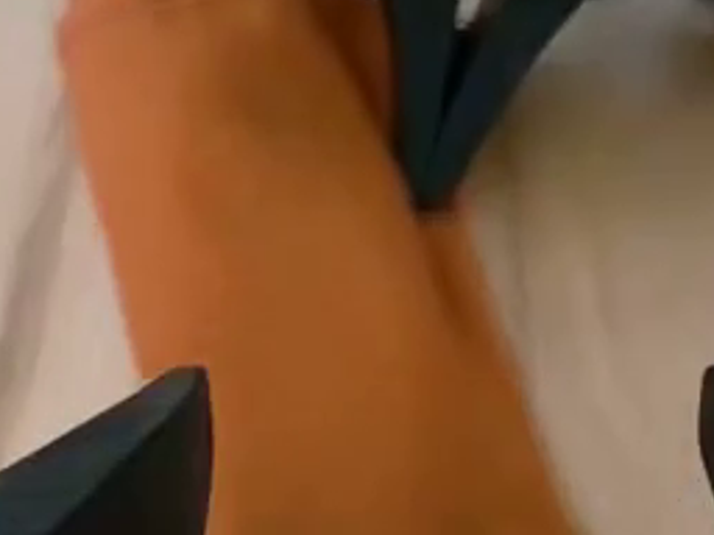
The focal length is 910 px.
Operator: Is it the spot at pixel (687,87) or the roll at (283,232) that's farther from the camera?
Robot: Comparing the roll at (283,232) and the spot at pixel (687,87), the more distant object is the spot at pixel (687,87).
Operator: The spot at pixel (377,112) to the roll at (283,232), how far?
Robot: Going straight from the spot at pixel (377,112) to the roll at (283,232) covers 0.046 m.
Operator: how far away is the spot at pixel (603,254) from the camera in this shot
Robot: The distance from the camera to the spot at pixel (603,254) is 0.213 m.
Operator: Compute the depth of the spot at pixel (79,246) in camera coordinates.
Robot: The image puts the spot at pixel (79,246) at a depth of 0.223 m.
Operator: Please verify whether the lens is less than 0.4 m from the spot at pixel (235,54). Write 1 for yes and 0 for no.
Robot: 1
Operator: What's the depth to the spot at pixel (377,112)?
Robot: The spot at pixel (377,112) has a depth from the camera of 0.219 m.
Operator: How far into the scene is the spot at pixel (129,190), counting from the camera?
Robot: Measured from the camera, the spot at pixel (129,190) is 0.201 m away.
